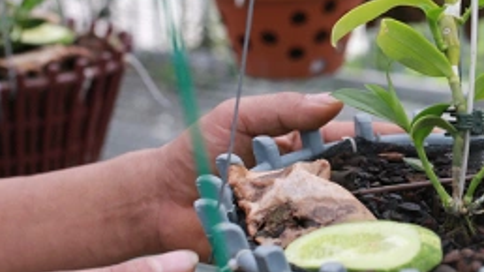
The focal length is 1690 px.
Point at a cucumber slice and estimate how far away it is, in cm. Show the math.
Position in the image: (368, 248)
Opposite edges: (286, 248), (441, 248)
Span in pixels = 441 - 286 = 155 px
Actual span ≈ 6.9 cm
Depth = focal length * actual span / span in pixels = 1690 * 6.9 / 155 = 75.2 cm
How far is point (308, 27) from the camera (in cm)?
139.4
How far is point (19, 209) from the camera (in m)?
0.983
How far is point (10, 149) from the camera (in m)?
1.197
